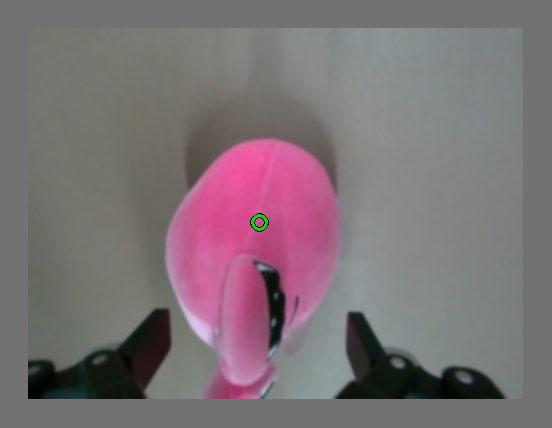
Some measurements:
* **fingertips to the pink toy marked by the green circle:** 6 cm
